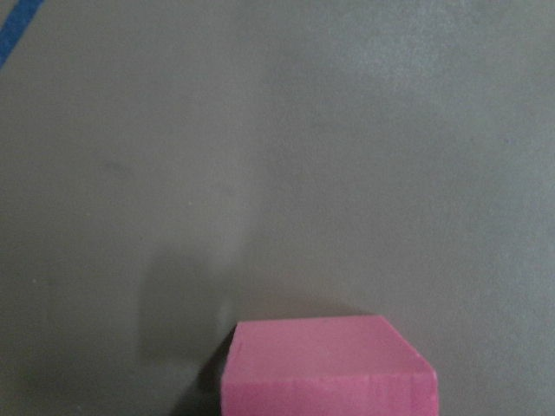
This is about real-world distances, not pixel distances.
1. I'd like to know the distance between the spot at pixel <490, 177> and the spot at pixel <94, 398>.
20.2 cm
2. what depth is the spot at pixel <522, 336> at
18.1 cm
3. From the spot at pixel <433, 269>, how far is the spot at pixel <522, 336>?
5.1 cm
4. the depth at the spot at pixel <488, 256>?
18.1 cm
